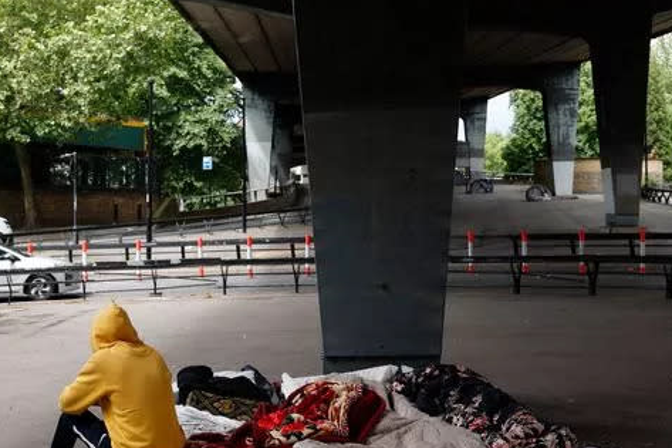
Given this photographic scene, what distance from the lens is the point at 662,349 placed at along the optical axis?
14.0 meters

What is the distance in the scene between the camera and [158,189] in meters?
60.0

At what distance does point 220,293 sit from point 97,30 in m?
26.1

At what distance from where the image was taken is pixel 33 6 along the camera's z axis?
48.1m

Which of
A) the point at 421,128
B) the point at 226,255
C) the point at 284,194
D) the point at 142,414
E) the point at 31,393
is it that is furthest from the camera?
the point at 284,194

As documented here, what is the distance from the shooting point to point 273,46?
42528mm

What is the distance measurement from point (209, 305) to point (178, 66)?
30.7m

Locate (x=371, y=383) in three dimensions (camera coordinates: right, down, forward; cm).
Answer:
(30, 132, 891)

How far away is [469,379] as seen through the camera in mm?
8545

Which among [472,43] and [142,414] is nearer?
[142,414]

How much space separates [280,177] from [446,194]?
65.8 meters

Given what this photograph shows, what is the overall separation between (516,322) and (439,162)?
790cm

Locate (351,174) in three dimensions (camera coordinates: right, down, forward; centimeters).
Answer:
(15, -47, 1008)

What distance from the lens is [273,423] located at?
7.76m

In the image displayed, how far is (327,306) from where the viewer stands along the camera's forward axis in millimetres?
10351

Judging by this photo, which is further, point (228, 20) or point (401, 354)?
point (228, 20)

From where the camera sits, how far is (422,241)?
1015 centimetres

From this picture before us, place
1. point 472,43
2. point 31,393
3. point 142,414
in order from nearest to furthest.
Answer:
point 142,414
point 31,393
point 472,43

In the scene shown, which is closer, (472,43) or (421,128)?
(421,128)

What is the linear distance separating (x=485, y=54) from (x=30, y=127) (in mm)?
20601

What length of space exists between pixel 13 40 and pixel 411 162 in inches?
1540

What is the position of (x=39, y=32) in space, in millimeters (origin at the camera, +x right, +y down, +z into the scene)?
(-13352, -8632, 48219)

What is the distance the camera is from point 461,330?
53.5ft
